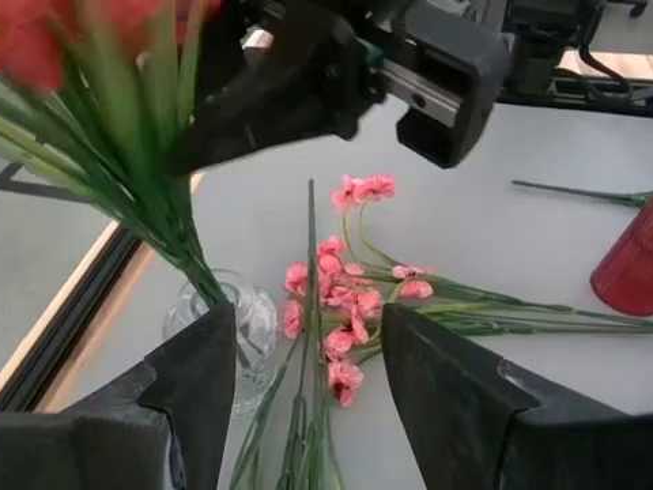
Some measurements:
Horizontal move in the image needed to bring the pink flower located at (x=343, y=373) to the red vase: right.
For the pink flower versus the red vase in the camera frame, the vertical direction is down.
